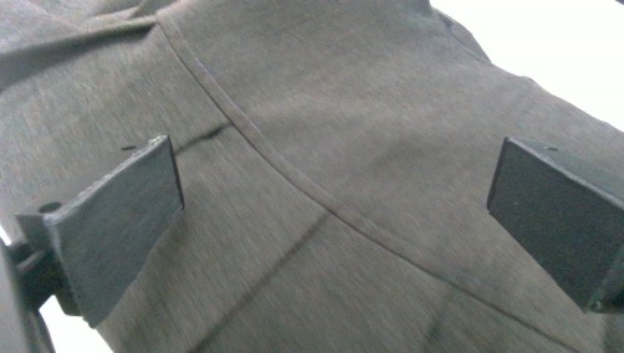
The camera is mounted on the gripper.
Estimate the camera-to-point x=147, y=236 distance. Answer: about 7.7 cm
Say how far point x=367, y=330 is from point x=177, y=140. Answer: about 12.6 cm
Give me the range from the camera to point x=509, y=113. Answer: about 19.6 cm
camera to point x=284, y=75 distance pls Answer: about 19.4 cm
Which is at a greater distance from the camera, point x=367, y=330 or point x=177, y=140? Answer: point x=177, y=140
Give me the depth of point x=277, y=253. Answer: about 14.4 cm
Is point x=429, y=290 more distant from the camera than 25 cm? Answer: no
